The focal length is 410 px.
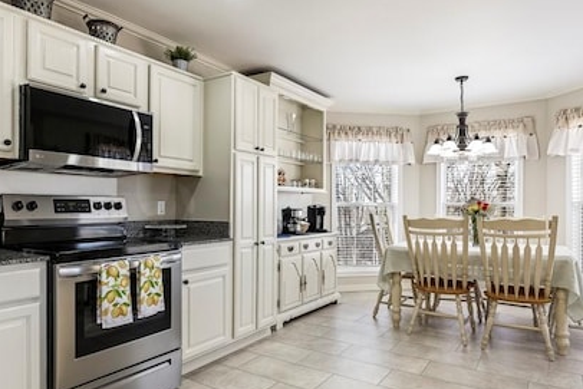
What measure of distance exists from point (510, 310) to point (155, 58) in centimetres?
444

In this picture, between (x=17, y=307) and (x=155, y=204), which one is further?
(x=155, y=204)

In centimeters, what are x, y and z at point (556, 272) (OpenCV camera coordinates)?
(208, 62, 325)

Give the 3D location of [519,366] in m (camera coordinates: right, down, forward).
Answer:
(1.66, 1.26, 2.98)

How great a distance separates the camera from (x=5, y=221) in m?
2.28

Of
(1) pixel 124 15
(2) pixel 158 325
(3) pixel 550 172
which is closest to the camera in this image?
(2) pixel 158 325

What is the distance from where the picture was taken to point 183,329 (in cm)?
270

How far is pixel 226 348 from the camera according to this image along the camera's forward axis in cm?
317

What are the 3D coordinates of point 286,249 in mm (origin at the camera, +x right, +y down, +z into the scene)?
(-52, 531, 3912)

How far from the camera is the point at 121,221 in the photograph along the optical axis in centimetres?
298

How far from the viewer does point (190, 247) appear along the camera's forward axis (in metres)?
2.80

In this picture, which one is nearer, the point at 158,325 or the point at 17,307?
the point at 17,307

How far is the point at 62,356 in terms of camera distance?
1970 mm

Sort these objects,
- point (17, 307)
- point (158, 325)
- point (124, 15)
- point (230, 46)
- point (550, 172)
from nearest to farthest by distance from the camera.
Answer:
1. point (17, 307)
2. point (158, 325)
3. point (124, 15)
4. point (230, 46)
5. point (550, 172)

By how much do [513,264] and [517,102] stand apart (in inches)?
111

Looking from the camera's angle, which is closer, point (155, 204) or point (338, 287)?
point (155, 204)

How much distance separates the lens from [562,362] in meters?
3.08

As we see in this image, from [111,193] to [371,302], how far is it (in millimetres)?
3278

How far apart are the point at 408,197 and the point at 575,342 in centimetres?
262

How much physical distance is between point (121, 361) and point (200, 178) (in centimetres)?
160

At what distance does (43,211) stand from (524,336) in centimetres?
399

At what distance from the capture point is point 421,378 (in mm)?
2771

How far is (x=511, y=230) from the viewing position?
3156mm
